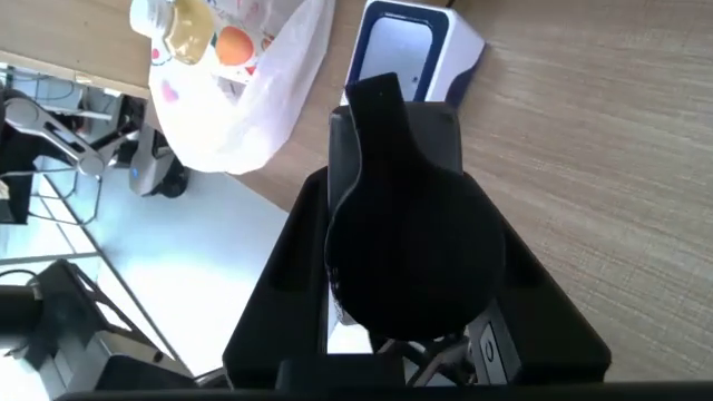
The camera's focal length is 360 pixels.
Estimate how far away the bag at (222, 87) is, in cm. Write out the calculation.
True size ≈ 18.2 cm
Endpoints: (149, 87), (309, 87)
Size in pixels = 309 − 149 = 160 px
Distance from the camera = focal length × true size ÷ size in pixels = 360 × 18.2 ÷ 160 = 41.0 cm
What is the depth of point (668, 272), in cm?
23.7
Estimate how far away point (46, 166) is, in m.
2.360
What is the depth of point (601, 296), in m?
0.258
